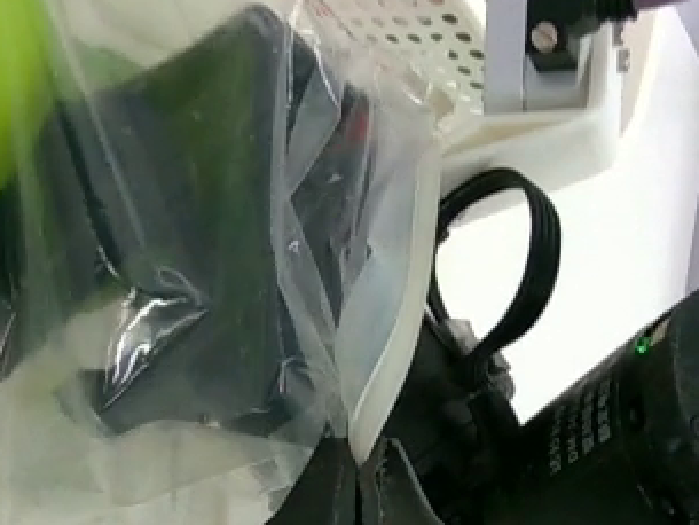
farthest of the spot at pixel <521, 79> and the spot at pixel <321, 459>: The spot at pixel <521, 79>
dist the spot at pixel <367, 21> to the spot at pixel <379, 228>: 0.228 meters
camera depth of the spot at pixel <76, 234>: 0.211 meters
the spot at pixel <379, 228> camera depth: 0.182 meters
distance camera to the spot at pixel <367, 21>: 0.390 meters
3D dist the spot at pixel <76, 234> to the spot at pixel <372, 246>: 0.075 meters
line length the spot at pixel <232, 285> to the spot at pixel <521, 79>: 0.075 meters
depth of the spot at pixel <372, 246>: 0.181 meters
